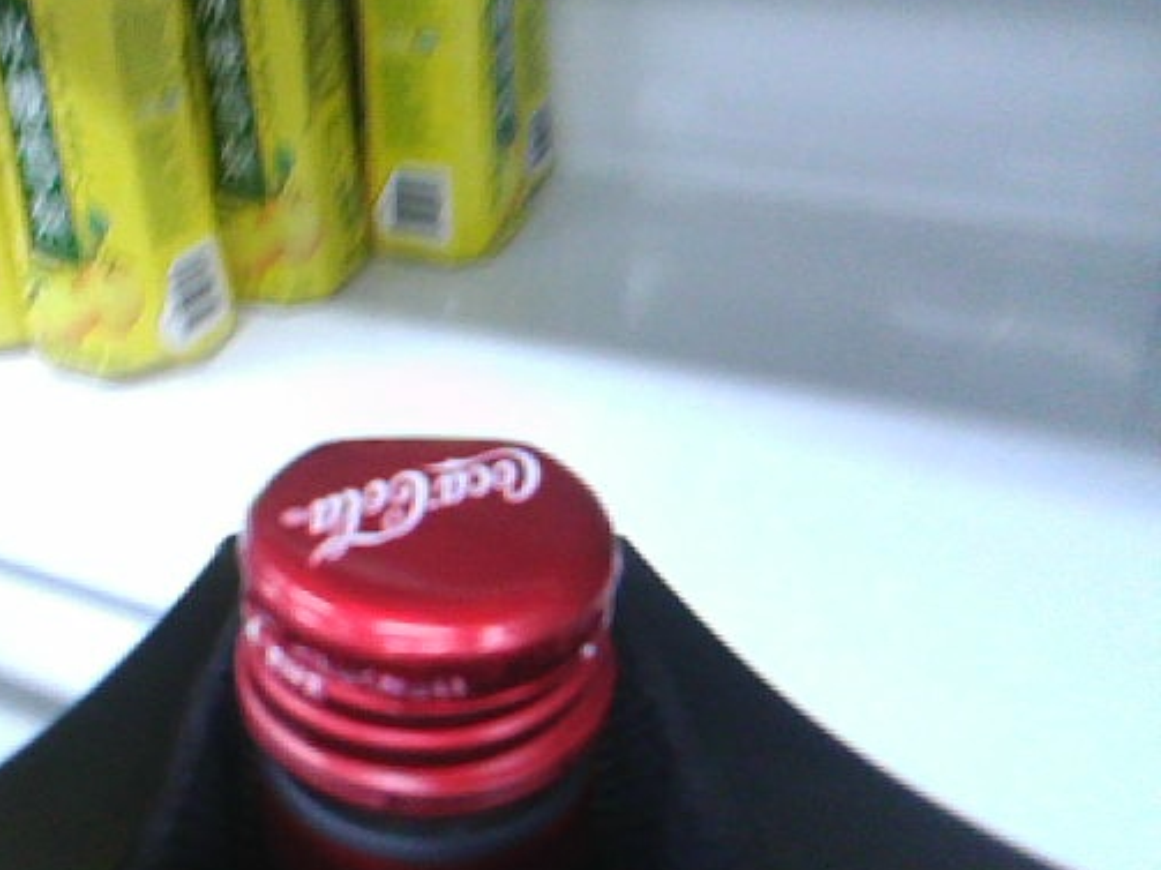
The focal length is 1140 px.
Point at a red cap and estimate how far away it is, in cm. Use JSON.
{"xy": [430, 668], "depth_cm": 7.9}
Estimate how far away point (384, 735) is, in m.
0.081
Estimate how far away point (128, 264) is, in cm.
36.4
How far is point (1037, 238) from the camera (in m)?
0.458
